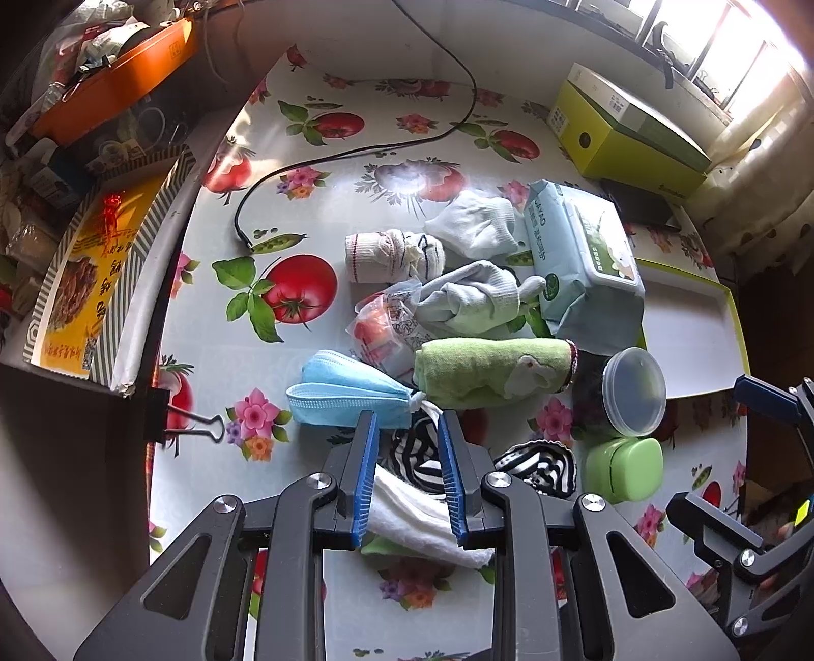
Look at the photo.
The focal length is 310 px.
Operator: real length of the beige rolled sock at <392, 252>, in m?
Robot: approx. 0.078m
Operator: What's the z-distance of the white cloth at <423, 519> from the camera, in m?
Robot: approx. 0.174m
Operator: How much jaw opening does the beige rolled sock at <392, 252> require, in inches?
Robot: approx. 1.7in
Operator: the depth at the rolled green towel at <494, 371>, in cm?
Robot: approx. 19.9cm
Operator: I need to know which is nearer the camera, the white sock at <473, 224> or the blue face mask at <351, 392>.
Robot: the blue face mask
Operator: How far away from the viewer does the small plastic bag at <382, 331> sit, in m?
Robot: approx. 0.220m
